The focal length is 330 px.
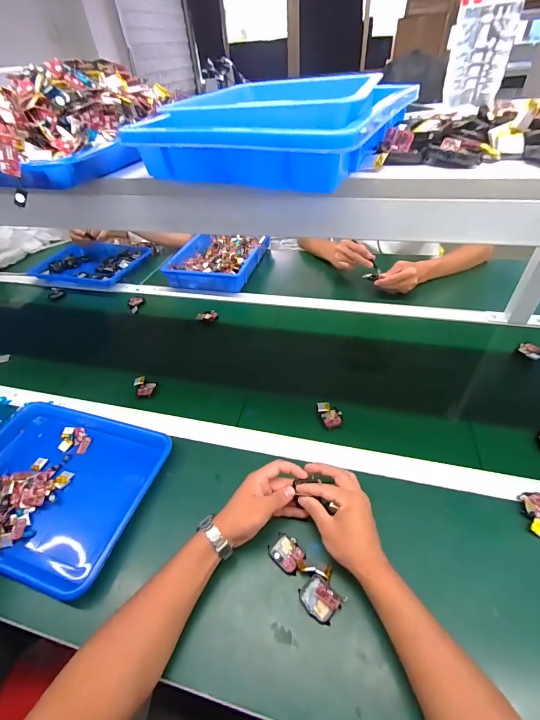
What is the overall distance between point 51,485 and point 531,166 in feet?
2.355

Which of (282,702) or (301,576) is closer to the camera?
(282,702)

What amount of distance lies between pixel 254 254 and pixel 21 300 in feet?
2.844

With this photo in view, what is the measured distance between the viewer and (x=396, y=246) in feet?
3.537

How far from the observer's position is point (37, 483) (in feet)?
1.723

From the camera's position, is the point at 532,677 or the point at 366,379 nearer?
the point at 532,677

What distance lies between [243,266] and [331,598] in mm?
763

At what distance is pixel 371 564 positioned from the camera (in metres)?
0.379

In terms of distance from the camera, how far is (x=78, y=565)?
1.508 feet

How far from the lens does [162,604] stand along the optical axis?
1.246ft

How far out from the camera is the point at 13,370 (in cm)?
79.4

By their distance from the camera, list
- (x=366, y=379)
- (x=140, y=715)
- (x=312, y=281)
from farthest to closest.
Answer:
(x=312, y=281)
(x=366, y=379)
(x=140, y=715)

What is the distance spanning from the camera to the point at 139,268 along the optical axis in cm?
104.5

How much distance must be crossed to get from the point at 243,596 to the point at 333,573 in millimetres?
118

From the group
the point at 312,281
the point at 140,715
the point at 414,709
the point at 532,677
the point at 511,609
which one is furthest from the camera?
the point at 312,281

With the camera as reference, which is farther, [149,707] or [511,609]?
[149,707]

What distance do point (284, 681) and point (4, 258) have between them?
1.363 metres

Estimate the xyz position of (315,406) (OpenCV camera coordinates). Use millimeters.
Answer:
(85, 86, 621)

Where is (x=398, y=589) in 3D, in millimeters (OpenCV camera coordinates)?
(139, 250, 361)

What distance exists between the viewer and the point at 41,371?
0.840m

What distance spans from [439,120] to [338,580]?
0.521 metres

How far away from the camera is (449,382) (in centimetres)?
76.7

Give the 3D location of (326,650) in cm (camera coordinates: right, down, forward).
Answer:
(6.4, 33.2, 38.0)
